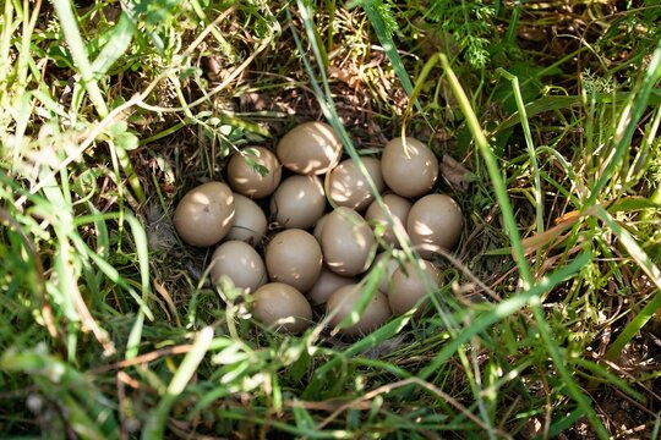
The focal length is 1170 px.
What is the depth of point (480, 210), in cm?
77.9
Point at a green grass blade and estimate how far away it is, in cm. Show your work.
Location: (492, 171)
Edge pixels: (443, 54), (531, 284)
Span in the image = √((531 - 443)² + (284 - 54)²) = 246 px
Real span ≈ 12.7 cm
Depth = focal length × real span / span in the image = 1170 × 12.7 / 246 = 60.4 cm
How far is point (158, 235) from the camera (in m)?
0.753
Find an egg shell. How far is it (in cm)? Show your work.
Location: (347, 242)
Edge pixels: (342, 207), (351, 275)
Span in the image = √((351 - 342)² + (275 - 207)²) = 69 px
Real span ≈ 4.5 cm
Depth = focal length × real span / span in the image = 1170 × 4.5 / 69 = 76.3 cm
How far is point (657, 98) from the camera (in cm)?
68.9
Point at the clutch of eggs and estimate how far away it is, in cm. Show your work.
Location: (324, 230)
Edge pixels: (173, 220), (459, 235)
Span in the image = √((459 - 173)² + (235 - 220)²) = 286 px
Real span ≈ 19.0 cm
Depth = focal length × real span / span in the image = 1170 × 19.0 / 286 = 77.7 cm
